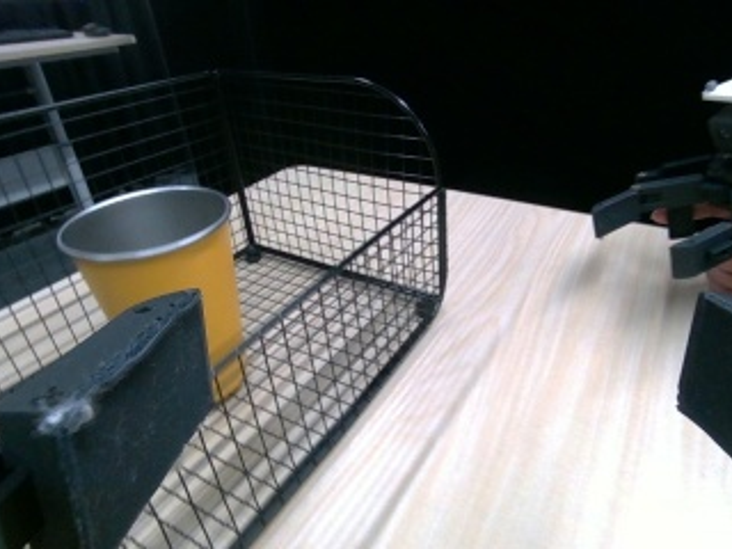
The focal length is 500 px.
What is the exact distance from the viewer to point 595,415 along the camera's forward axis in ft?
0.93

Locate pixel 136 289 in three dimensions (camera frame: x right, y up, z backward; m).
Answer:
(-0.108, -0.007, -0.242)

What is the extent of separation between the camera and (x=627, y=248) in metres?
0.44

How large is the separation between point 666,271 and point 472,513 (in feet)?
0.96

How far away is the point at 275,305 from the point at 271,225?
16.5 centimetres

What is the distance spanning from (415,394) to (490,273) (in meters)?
0.16

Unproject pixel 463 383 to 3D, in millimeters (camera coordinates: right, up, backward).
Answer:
(63, -70, -316)

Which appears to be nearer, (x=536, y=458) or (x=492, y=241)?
(x=536, y=458)

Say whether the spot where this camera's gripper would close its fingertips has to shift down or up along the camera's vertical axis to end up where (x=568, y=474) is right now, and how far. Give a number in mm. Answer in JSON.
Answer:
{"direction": "down", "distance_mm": 98}

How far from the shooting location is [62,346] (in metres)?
0.38

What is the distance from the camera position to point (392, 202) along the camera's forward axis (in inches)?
22.79

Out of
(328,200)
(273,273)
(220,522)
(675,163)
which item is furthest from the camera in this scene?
(328,200)

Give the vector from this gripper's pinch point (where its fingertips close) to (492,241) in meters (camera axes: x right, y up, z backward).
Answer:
(0.106, 0.039, -0.364)

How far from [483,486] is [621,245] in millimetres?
299

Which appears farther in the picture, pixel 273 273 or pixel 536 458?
pixel 273 273

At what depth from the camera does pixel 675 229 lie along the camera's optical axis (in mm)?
366

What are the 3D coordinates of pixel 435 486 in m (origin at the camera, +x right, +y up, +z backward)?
(0.036, -0.109, -0.253)

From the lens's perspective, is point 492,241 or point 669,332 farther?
point 492,241

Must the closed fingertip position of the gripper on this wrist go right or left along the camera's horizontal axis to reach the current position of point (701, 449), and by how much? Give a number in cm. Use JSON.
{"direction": "right", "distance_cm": 16.4}

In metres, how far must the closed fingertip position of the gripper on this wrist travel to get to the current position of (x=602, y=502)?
0.19

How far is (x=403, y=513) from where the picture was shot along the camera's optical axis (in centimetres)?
24.3

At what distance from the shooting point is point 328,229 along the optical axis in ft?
1.73

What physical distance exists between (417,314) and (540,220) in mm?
214

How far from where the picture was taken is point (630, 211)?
356mm

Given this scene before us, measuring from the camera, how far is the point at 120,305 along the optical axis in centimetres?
24.9

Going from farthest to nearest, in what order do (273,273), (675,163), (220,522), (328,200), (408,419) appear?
(328,200)
(273,273)
(675,163)
(408,419)
(220,522)

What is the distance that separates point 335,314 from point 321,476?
141mm
